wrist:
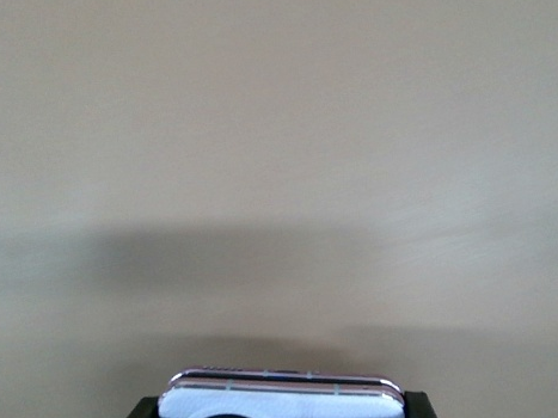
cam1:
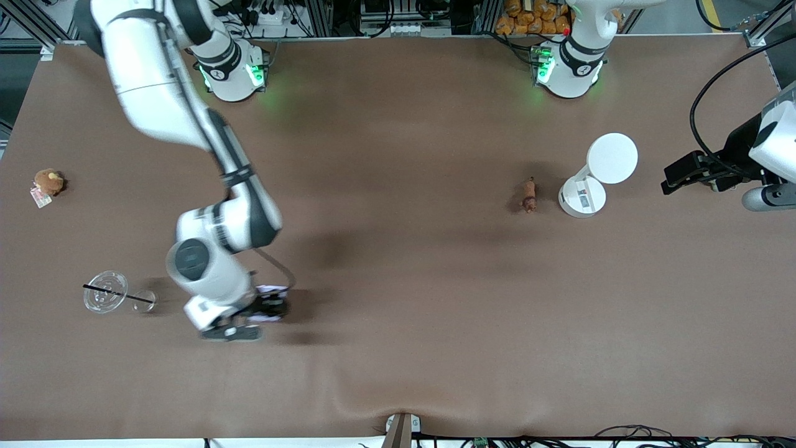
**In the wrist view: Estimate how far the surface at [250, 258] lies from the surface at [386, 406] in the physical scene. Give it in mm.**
110 mm

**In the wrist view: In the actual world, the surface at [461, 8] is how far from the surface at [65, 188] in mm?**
214 mm

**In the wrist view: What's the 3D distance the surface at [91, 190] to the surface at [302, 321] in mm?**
122 mm

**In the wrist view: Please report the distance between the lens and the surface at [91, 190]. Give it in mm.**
235 mm

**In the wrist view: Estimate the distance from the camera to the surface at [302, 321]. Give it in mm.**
219 mm

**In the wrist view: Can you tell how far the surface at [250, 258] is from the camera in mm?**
224 mm

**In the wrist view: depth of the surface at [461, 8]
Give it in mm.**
225 mm

